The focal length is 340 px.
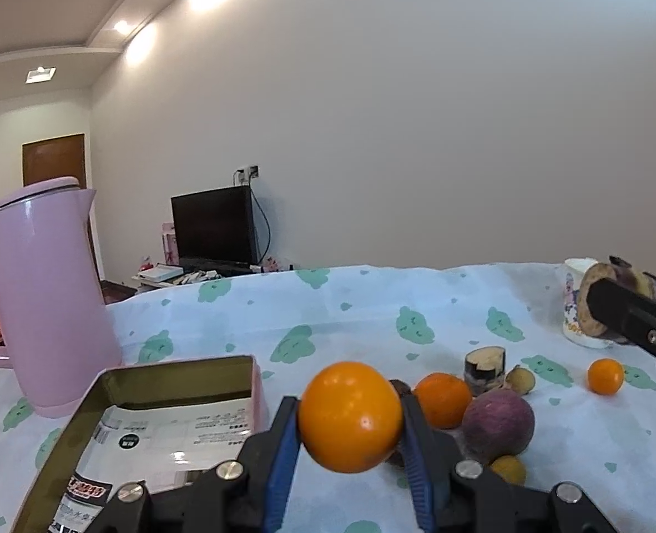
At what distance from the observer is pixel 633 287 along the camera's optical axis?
101mm

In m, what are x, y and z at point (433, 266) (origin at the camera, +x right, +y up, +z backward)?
(0.447, 0.008, -1.403)

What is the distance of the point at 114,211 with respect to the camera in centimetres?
305.5

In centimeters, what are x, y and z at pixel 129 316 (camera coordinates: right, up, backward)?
(-26.9, -5.7, -40.0)

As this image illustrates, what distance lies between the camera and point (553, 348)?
331 millimetres

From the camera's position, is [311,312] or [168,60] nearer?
[311,312]

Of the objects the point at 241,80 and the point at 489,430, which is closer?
the point at 489,430

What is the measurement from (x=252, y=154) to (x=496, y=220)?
133.8 cm

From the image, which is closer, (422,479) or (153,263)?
(422,479)

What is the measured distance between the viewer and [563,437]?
191 millimetres

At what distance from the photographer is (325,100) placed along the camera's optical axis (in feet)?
4.993

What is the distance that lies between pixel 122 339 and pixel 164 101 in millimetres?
2573

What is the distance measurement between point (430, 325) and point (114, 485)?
0.377 metres

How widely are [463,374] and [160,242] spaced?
2.771m

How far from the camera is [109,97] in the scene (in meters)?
2.838

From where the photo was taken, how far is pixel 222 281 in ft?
1.460

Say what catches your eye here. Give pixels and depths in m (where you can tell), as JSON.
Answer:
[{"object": "purple round fruit", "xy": [498, 426], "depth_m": 0.172}, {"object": "pink kettle", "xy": [38, 301]}, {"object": "small yellow fruit", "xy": [509, 469], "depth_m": 0.155}, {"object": "small tangerine", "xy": [606, 376], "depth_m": 0.227}, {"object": "open pink tin", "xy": [177, 379], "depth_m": 0.262}]

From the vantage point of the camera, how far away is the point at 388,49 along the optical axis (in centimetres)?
129.4
